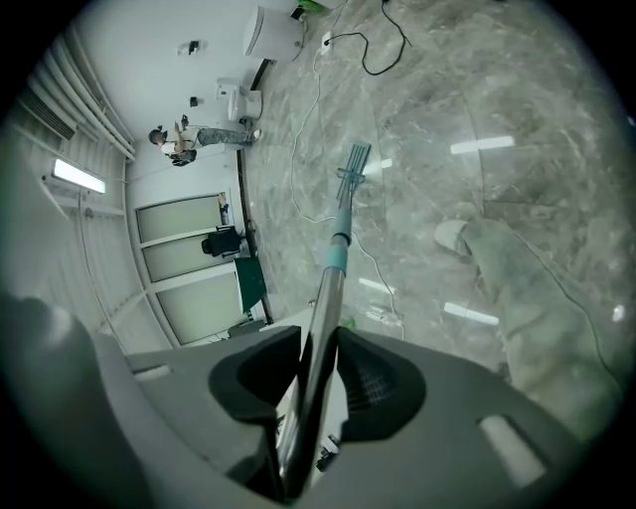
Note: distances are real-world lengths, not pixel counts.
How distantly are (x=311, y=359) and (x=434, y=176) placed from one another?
2.145ft

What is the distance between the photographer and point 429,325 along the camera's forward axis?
55.7 centimetres

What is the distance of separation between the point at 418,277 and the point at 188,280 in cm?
399.7

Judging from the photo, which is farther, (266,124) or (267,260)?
(267,260)

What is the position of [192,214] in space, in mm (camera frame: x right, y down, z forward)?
(-2760, -851, 2630)

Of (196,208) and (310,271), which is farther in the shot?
(196,208)

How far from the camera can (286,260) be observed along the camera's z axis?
178.3 centimetres

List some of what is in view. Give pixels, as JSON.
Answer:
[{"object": "metal pole", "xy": [321, 327]}, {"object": "teal collar", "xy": [338, 257]}]

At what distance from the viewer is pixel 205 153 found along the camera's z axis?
2405 mm

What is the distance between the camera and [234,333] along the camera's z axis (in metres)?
2.970

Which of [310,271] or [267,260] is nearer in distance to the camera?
[310,271]

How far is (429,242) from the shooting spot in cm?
51.2

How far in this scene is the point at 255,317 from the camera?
3.532m

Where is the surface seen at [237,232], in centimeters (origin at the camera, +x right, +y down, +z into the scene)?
(-178.1, -46.0, 298.7)

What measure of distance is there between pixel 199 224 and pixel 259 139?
7.421 feet

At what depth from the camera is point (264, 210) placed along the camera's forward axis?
2.074m

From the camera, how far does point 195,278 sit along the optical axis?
2785 mm

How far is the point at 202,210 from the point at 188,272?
143.3 centimetres
